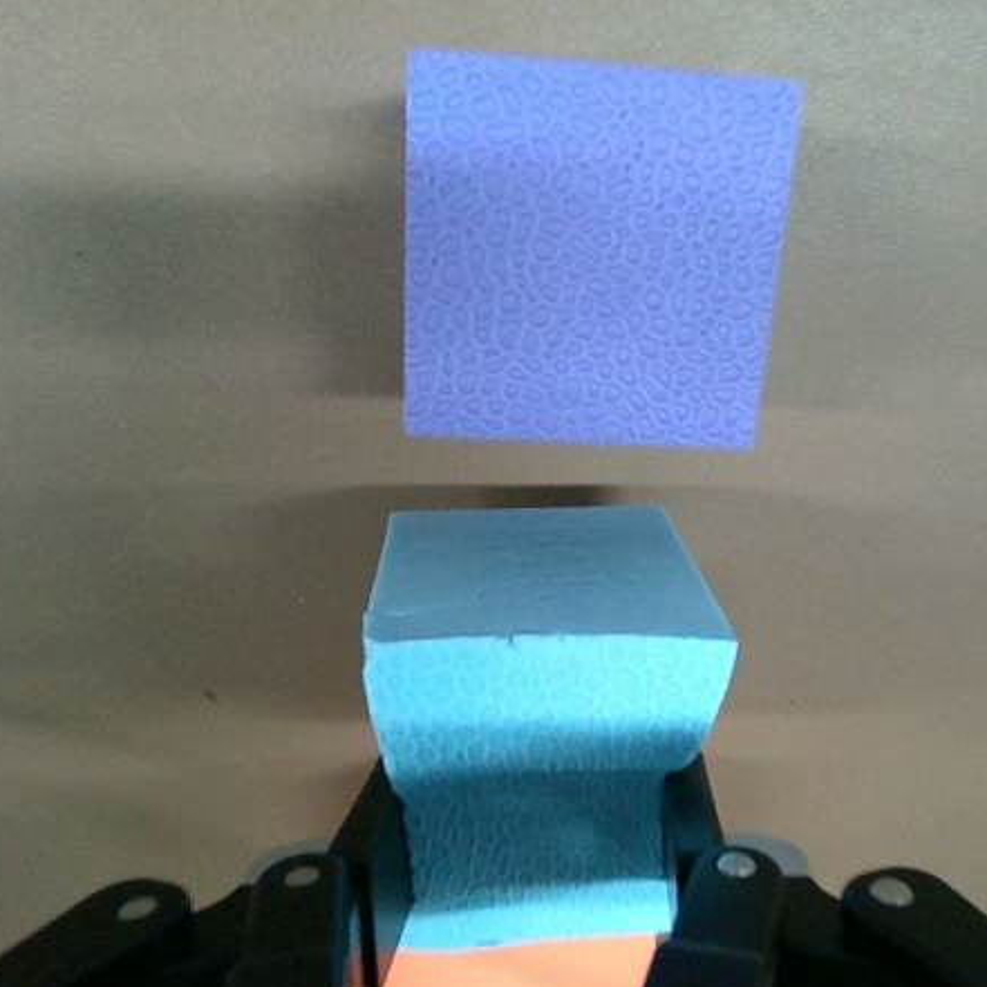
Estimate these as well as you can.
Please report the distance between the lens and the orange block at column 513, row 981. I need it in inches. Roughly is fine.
8 in, roughly.
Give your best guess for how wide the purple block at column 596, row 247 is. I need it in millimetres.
Around 57 mm, I'd say.
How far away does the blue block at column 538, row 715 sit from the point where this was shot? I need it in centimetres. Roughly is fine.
I'd say 14 cm.
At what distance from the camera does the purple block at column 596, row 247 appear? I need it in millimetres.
131 mm or so.
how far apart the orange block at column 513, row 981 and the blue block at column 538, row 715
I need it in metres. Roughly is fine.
Just about 0.10 m.
